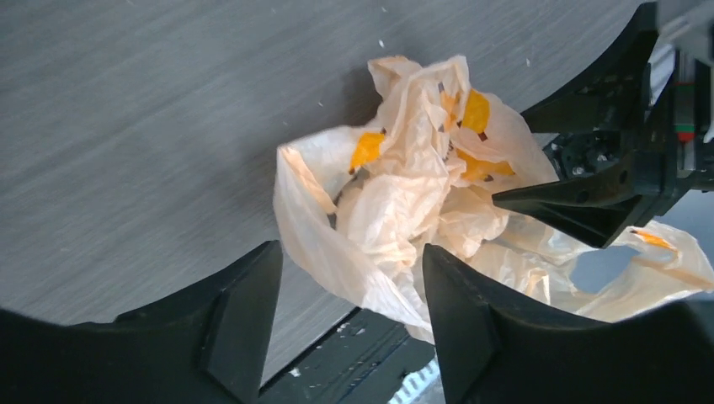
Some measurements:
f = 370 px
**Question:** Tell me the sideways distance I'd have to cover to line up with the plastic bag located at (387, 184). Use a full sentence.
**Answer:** Centering the tool tip on the plastic bag located at (387, 184) calls for a sideways translation of 22 millimeters to the right.

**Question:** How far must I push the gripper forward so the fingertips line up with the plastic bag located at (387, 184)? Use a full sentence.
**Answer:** To be level with the plastic bag located at (387, 184), the gripper must still advance 67 millimeters.

